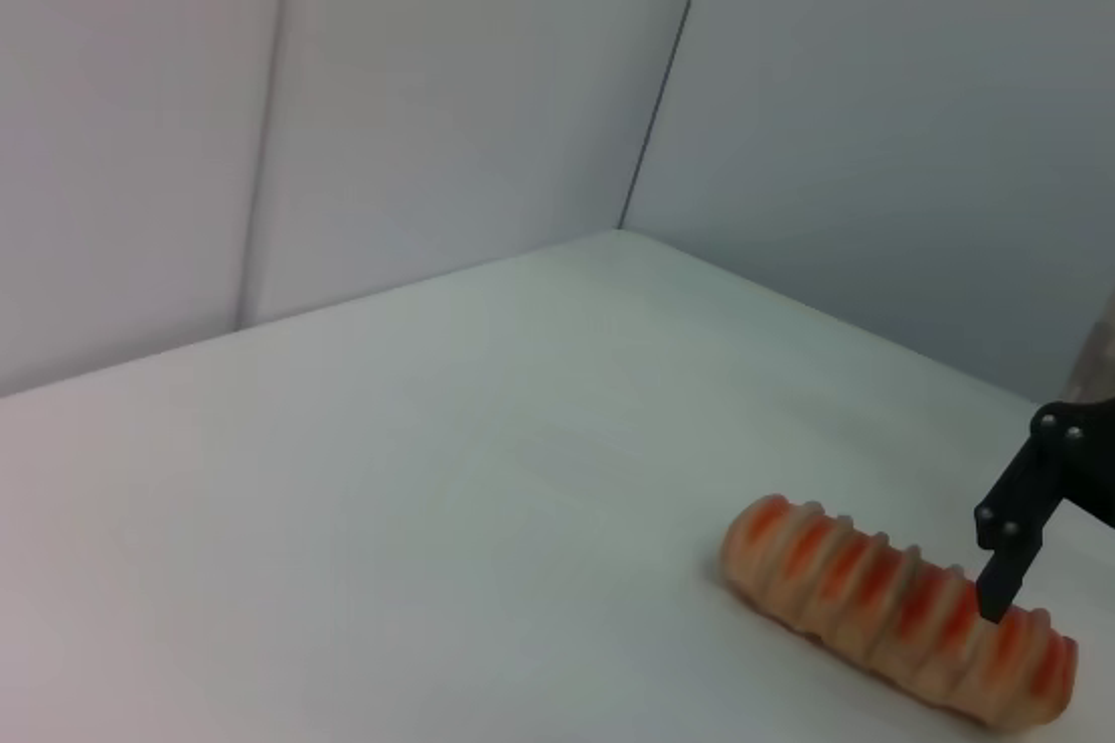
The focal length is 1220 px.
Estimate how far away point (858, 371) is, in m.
0.774
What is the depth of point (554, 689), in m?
0.403
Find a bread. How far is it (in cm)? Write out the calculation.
Pixel: (886, 607)
Opposite edges: (727, 531), (1068, 698)
Span in the image = √((1068 - 727)² + (698 - 531)²) = 380 px
True span ≈ 13.9 cm
Depth = focal length × true span / span in the image = 1220 × 13.9 / 380 = 44.6 cm
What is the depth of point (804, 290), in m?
0.871
